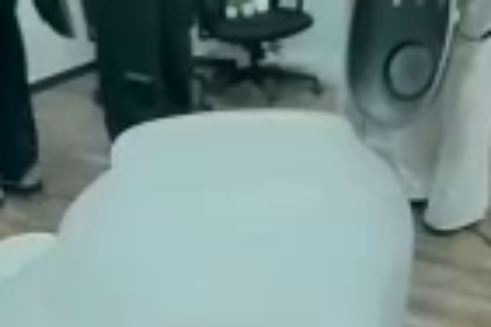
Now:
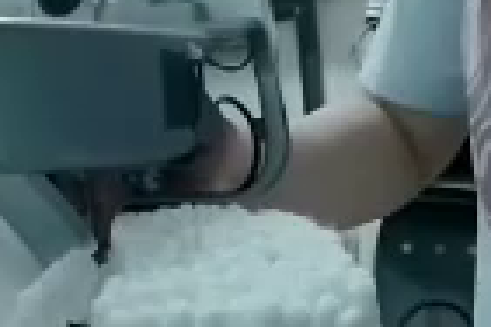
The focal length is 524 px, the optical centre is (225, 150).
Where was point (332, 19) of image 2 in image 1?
out of view
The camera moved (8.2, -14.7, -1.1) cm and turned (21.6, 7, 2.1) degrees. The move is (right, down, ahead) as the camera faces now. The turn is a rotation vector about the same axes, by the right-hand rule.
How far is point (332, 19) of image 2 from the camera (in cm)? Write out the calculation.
In image 1: out of view, so can't triangulate
Depth by eye ≈ 295.3 cm
